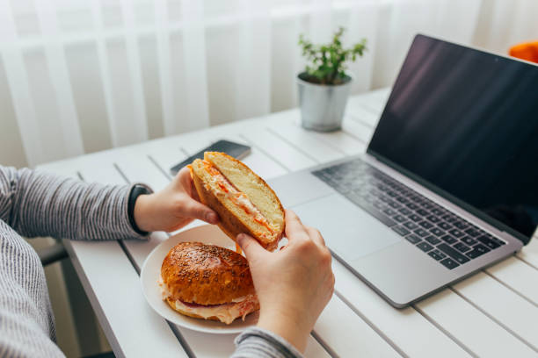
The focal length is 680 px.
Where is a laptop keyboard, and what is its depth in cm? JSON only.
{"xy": [410, 213], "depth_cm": 91.1}
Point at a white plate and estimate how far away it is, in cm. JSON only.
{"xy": [156, 290], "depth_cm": 75.8}
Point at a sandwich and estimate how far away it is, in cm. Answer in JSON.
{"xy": [207, 282], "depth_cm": 72.6}
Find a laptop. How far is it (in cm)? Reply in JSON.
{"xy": [432, 174], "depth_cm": 97.9}
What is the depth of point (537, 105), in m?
0.875
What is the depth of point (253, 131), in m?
1.192
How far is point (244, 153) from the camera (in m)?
1.079
